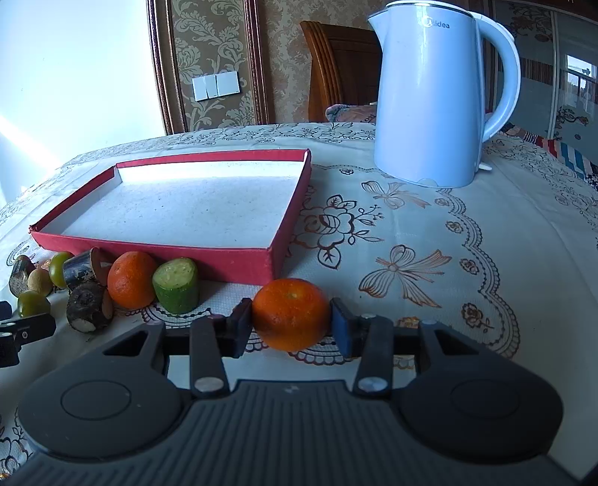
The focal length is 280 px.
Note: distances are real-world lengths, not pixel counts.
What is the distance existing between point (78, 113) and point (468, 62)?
110.0cm

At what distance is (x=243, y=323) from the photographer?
111 mm

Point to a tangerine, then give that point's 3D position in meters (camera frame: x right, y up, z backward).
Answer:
(291, 313), at (-0.003, -0.032, -0.124)

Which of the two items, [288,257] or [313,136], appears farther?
[313,136]

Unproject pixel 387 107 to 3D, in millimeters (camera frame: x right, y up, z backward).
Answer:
(113, 168, -309)

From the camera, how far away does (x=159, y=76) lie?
730 millimetres

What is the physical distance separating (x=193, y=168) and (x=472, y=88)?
37.6cm

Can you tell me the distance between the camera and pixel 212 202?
0.964ft

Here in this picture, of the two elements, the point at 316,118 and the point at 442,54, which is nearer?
the point at 442,54

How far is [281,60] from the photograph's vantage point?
0.999 meters

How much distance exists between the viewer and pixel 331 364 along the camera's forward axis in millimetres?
140

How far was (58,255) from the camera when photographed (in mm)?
185

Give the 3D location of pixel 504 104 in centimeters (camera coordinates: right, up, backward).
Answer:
(27.4, 18.0, -25.9)

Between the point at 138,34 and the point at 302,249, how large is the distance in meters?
0.995

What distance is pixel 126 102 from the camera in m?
0.753

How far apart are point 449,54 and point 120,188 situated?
48.5cm

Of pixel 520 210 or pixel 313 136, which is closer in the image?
pixel 520 210

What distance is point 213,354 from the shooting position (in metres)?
0.070
